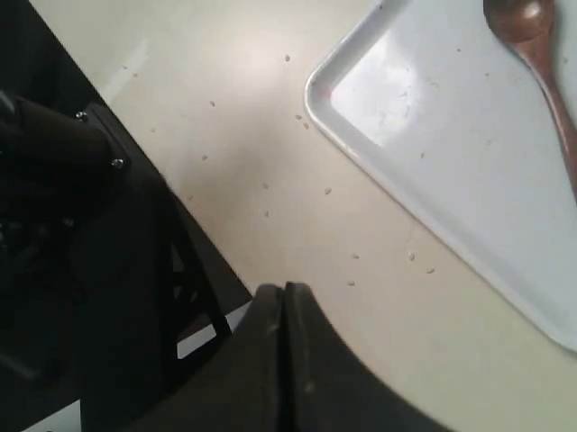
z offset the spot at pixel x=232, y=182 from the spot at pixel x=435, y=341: 0.09 meters
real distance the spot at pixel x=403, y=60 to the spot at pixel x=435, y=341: 0.20 meters
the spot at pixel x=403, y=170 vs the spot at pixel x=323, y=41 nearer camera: the spot at pixel x=403, y=170
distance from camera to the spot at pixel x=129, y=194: 0.40 meters
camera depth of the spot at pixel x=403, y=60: 0.33 meters
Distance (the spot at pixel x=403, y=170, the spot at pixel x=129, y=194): 0.24 meters
